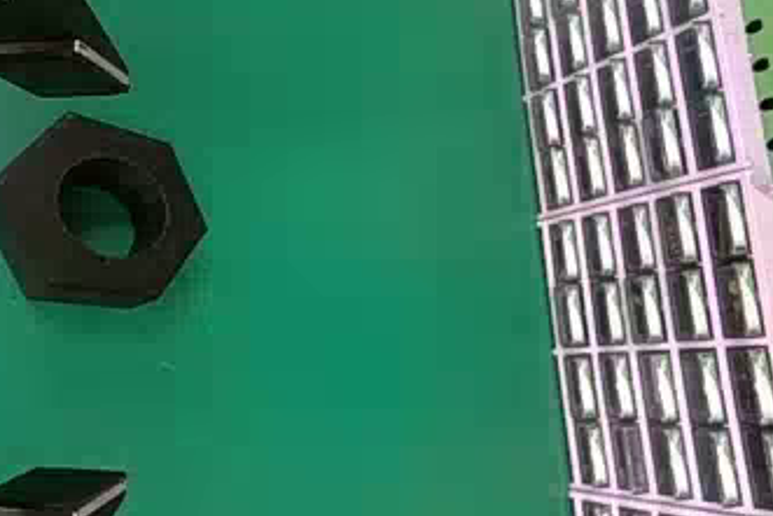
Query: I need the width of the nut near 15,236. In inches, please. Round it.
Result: about 3 in
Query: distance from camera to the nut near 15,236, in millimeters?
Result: about 217 mm
